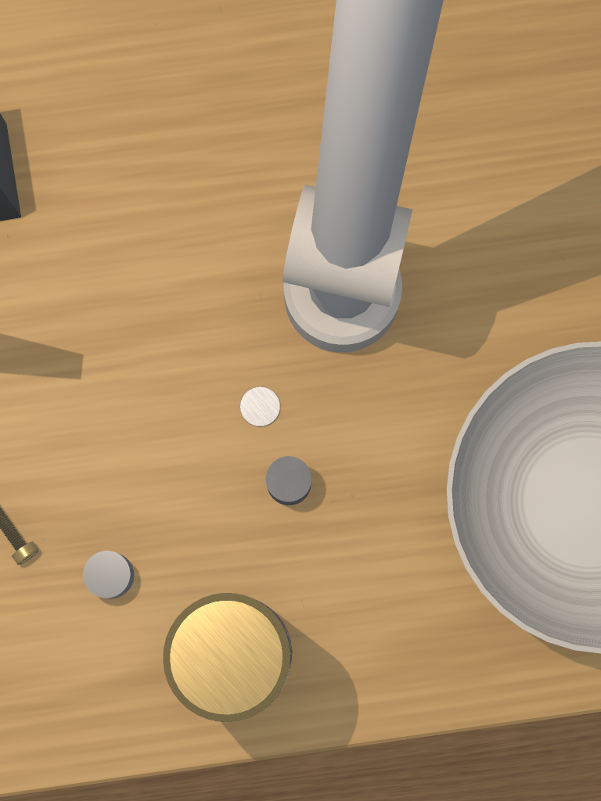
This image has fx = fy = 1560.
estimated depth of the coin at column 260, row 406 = 0.943 meters
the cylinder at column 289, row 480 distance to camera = 0.909 meters
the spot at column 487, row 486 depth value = 0.921 meters
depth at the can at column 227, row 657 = 0.803 meters
